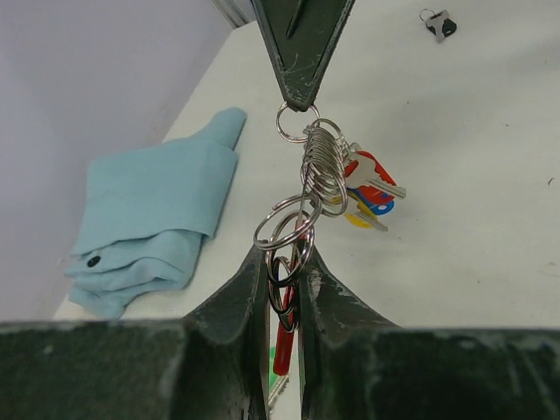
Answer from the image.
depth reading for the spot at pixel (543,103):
30 centimetres
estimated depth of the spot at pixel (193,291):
44 centimetres
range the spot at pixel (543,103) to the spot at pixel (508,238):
12 centimetres
